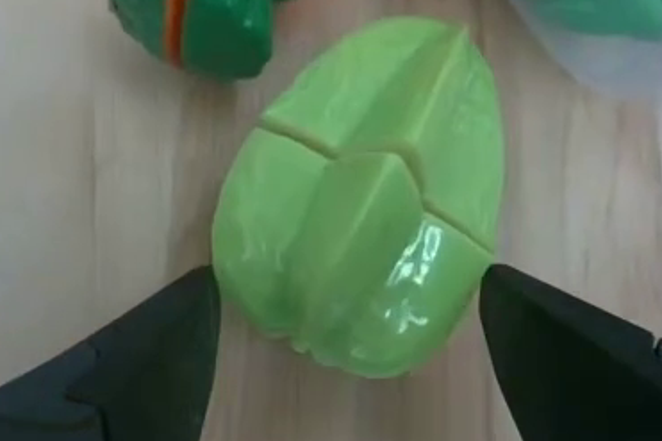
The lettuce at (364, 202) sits 2.0 cm from the gripper's fingertips.
